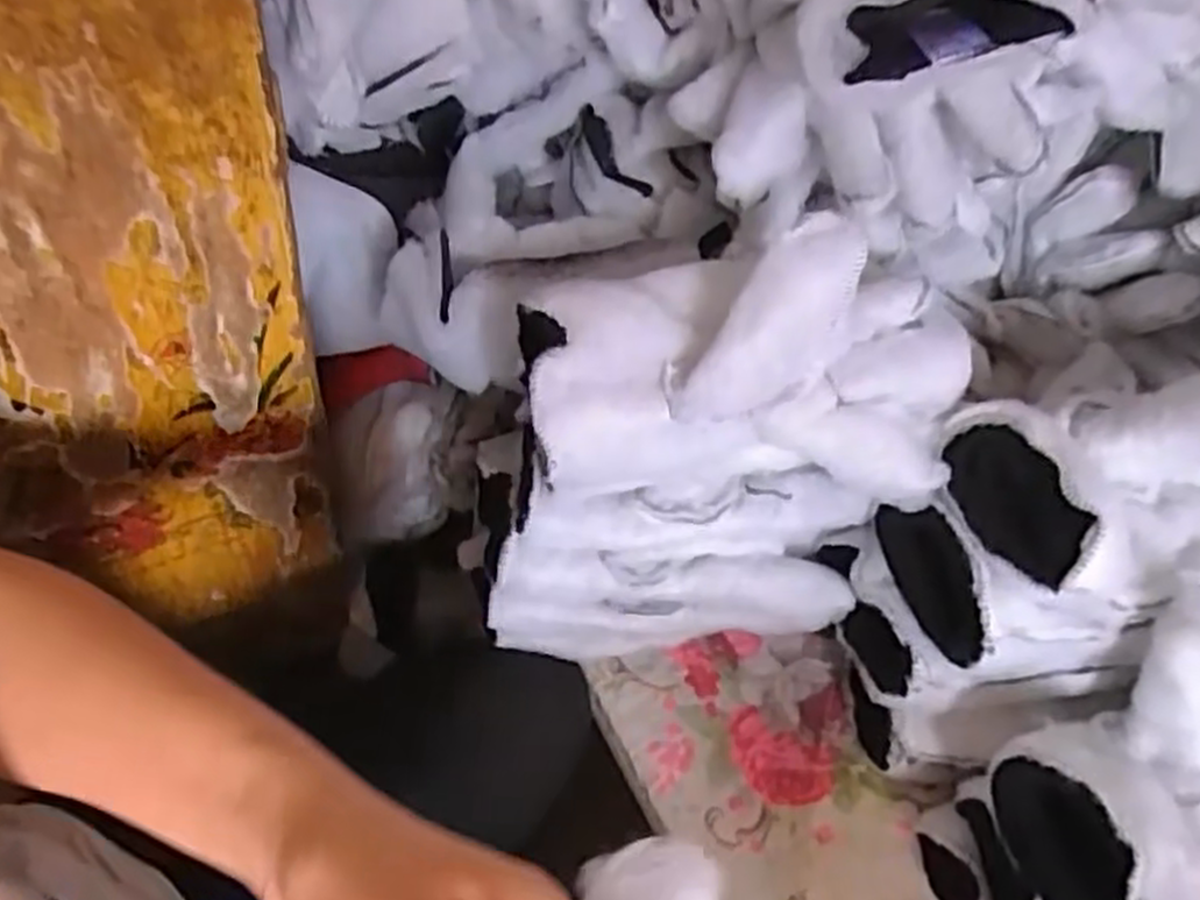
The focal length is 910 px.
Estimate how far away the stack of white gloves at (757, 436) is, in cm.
52.1
